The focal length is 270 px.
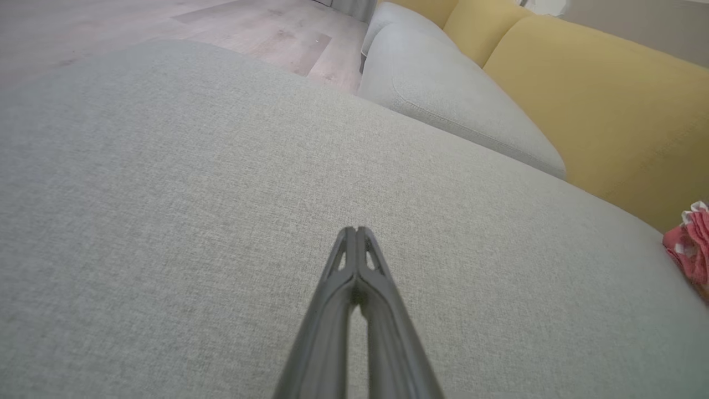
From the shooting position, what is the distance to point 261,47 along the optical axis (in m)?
1.433

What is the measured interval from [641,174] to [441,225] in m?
0.728

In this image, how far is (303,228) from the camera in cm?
19.1

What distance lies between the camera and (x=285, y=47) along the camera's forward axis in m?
1.559

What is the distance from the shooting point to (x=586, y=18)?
4.190 ft

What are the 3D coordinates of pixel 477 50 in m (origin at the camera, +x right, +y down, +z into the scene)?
(0.721, -0.947, 1.559)

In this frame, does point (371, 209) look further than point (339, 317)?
Yes

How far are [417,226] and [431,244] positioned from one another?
1.9cm

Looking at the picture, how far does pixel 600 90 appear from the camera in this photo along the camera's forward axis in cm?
75.5

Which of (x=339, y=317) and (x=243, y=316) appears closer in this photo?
(x=339, y=317)

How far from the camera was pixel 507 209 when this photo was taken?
11.89 inches

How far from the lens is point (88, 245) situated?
0.139 m

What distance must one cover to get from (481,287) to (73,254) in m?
0.259

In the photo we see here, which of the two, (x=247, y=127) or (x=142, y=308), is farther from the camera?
(x=247, y=127)

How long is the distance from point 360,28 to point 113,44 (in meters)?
2.480

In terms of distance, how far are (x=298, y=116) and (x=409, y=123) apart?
17.9 cm

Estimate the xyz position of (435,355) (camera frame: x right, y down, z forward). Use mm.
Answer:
(50, 89, 166)

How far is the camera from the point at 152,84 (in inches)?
9.96

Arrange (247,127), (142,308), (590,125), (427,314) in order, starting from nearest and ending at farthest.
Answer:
(142,308)
(427,314)
(247,127)
(590,125)

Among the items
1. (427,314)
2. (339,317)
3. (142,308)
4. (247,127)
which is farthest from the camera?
(247,127)

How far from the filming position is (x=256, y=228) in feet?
0.586

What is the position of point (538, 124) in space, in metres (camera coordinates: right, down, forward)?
(0.650, -0.308, 0.943)

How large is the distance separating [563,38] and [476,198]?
1144 millimetres
